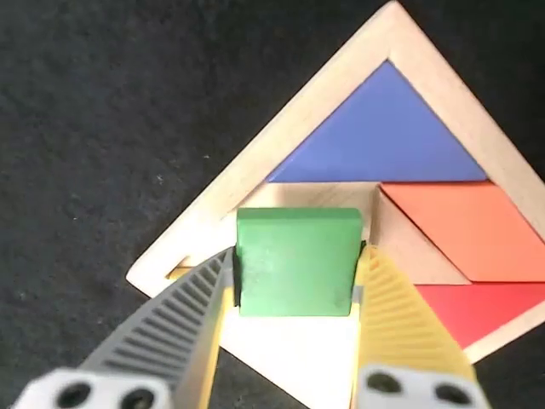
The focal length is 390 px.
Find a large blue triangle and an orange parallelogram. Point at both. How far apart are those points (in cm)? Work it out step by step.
Large blue triangle: at (383, 128), depth ≈ 11.2 cm
Orange parallelogram: at (464, 230), depth ≈ 12.7 cm
Offset across the image ≈ 4.4 cm
Depth offset = 12.7 − 11.2 = 1.5 cm
Straight-line distance = √(offset across the image² + depth offset²) = √(4.4² + 1.5²) = 4.6 cm
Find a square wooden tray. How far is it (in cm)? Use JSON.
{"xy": [323, 99], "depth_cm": 10.9}
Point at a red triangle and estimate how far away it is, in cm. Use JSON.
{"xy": [485, 306], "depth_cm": 14.2}
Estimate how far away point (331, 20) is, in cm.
10.4
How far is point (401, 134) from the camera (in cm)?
11.3
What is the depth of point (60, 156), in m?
0.12
